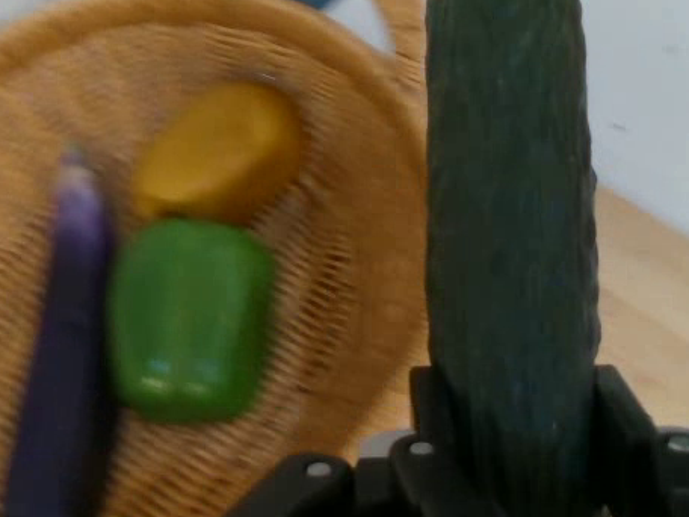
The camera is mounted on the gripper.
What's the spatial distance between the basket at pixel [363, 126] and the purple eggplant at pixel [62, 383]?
~17.1 centimetres
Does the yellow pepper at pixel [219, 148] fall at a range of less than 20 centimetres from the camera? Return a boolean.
false
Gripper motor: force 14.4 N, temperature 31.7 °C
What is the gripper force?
14.4 N
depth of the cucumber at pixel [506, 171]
~15.1 centimetres
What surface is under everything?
Everything is above a light wooden surface, with a white area beyond it.
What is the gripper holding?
A dark green cucumber
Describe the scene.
A black gripper holds a long, dark green vegetable on the right side of the view. On the left, a round woven basket holds a purple eggplant, a green pepper and a smooth yellowish-brown item. The image is slightly blurry.
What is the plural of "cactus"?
The plural of "cactus" is "cacti" or "cactuses".
